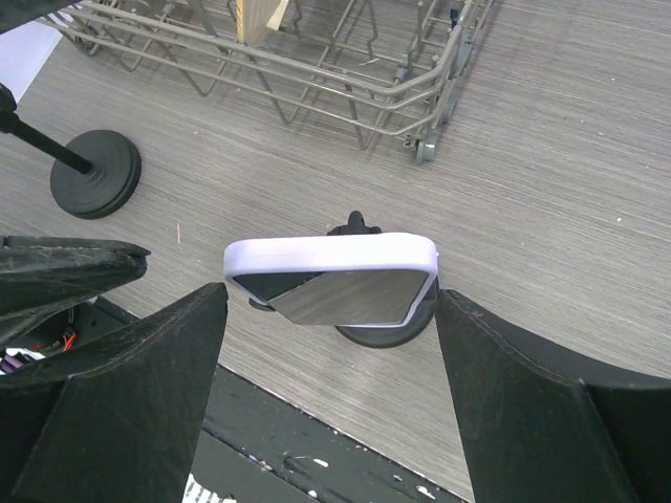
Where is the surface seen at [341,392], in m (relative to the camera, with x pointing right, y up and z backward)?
(0.004, -0.132, -0.383)

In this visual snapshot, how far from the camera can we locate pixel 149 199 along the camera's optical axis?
0.47 m

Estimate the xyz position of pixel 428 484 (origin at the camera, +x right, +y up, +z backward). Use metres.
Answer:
(0.079, -0.202, -0.353)

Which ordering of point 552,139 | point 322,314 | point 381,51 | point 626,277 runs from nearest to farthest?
1. point 322,314
2. point 626,277
3. point 552,139
4. point 381,51

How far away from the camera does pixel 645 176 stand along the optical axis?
1.274 ft

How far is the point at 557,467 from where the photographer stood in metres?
0.07

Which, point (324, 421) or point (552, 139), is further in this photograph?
point (552, 139)

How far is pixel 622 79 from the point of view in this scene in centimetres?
41.6

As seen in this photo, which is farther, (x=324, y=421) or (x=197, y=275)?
(x=197, y=275)

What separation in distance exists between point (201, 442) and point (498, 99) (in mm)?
459

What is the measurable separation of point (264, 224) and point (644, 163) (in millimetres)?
380

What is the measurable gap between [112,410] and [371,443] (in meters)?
0.33

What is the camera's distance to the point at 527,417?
79mm

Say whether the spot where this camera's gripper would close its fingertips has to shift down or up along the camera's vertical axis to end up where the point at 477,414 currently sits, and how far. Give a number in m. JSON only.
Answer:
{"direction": "down", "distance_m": 0.025}

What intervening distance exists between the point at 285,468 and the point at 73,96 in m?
0.52

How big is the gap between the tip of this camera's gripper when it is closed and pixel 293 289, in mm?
16

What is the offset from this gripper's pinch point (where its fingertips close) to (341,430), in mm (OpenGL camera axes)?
(7, -146, -226)

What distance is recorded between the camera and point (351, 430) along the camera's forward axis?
37.4 centimetres

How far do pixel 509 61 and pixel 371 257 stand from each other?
1.350 ft

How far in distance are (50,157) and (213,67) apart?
23.4 centimetres

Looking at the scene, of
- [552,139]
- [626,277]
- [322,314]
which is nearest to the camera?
[322,314]

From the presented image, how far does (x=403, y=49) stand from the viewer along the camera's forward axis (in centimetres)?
46.3

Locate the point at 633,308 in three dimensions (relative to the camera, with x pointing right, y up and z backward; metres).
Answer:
(0.264, -0.051, -0.361)

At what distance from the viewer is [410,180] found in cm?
42.5

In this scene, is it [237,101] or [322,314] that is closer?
[322,314]

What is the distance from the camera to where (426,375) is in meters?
0.38

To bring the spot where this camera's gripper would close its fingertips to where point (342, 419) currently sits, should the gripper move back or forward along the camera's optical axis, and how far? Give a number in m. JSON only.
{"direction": "forward", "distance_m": 0.228}
